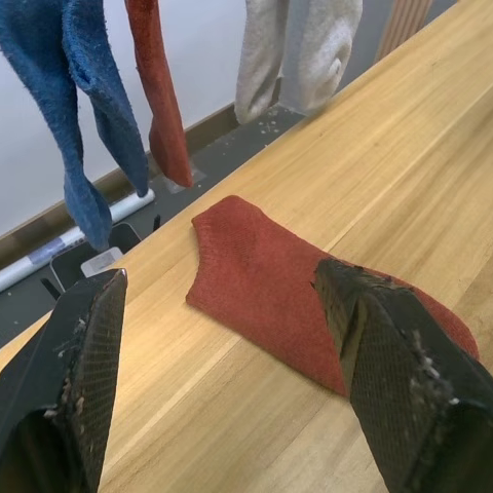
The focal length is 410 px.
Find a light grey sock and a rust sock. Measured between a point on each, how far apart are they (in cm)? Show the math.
Light grey sock: pixel (318, 46), depth: about 29.1 cm
Rust sock: pixel (257, 269), depth: about 27.5 cm
Offset across the image: about 16.7 cm
Depth offset = 29.1 - 27.5 = 1.6 cm
Total distance = sqrt(offset across the image^2 + depth offset^2) = sqrt(16.7^2 + 1.6^2) = 16.8 cm
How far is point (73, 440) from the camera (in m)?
0.061
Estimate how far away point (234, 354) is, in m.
0.251
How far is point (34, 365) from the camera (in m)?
0.063
